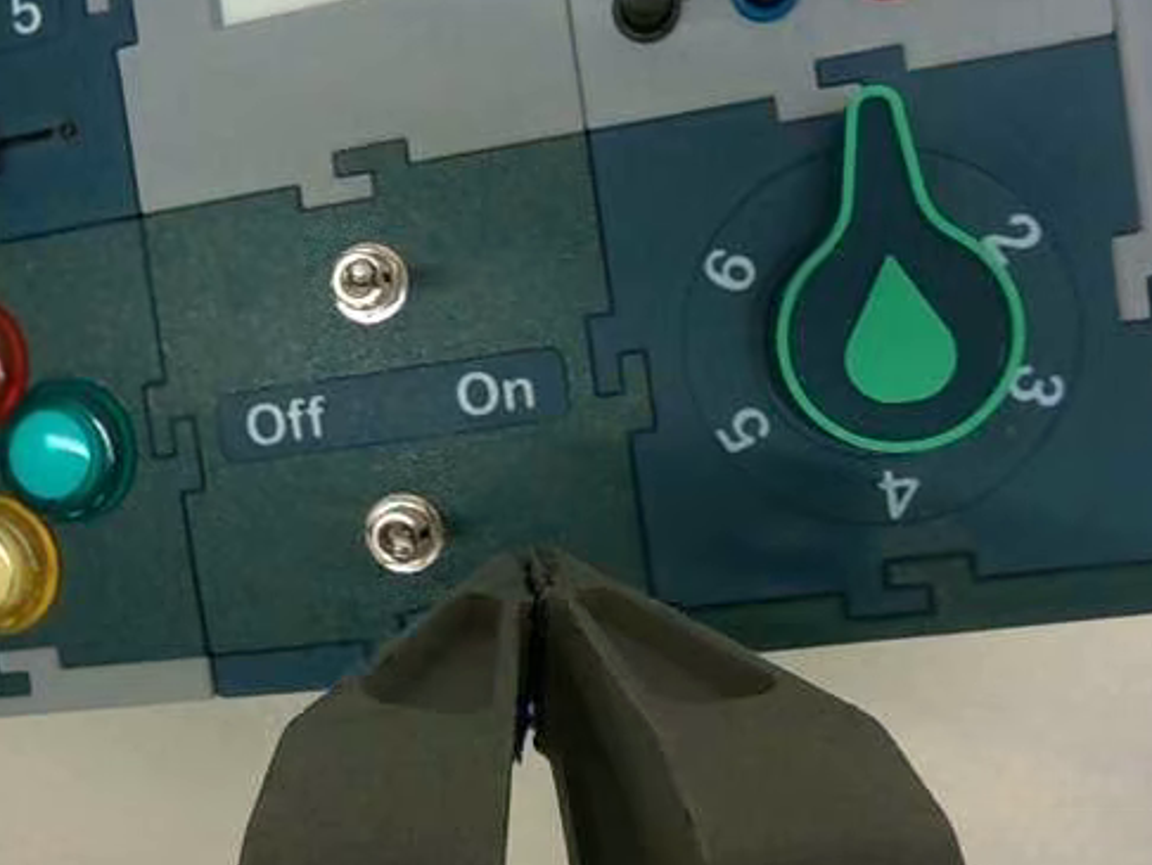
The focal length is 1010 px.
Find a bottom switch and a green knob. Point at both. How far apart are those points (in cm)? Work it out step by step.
Bottom switch: at (404, 539), depth ~ 21.4 cm
Green knob: at (897, 302), depth ~ 17.6 cm
Offset across the image ~ 10.0 cm
Depth offset = 21.4 - 17.6 = 3.8 cm
Total distance = sqrt(offset across the image**2 + depth offset**2) = sqrt(10.0**2 + 3.8**2) = 10.7 cm
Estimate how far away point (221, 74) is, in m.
0.218
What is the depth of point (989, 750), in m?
0.275
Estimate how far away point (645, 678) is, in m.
0.094
